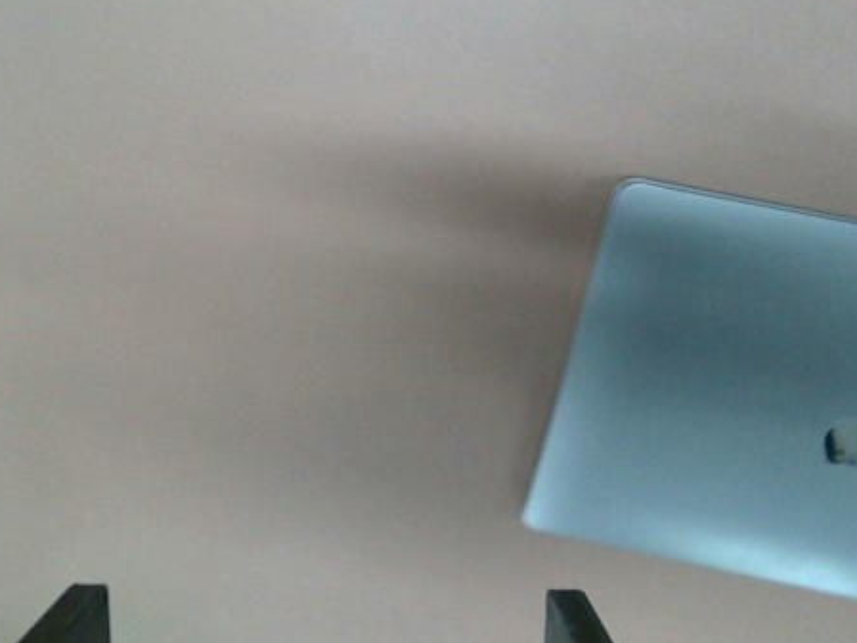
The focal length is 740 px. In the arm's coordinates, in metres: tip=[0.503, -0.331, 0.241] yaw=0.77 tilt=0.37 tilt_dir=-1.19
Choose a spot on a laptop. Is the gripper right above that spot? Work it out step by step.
Laptop: pixel (768, 410)
Going straight down, the gripper lands at: (424, 244)
Offset right in the picture ≈ 0.183 m
Offset up in the picture ≈ -0.083 m
Picture right, in the arm's axes = (cos(yaw), sin(yaw)) = (cos(0.77), sin(0.77)) = (0.718, 0.696)
Picture up, in the arm's axes = (-sin(yaw), cos(yaw)) = (-0.696, 0.718)
Move = offset right × picture right + offset up × picture up = 0.183 × (0.718, 0.696) + (-0.083) × (-0.696, 0.718) = (0.189, 0.068) m
Goal = tip + move = (0.503, -0.331) + (0.189, 0.068) = (0.692, -0.263) m
Distance to move = √(0.189² + 0.068²) = 0.201 m
Lined up (within 0.02 m)? 0.201 ≥ 0.02, so no
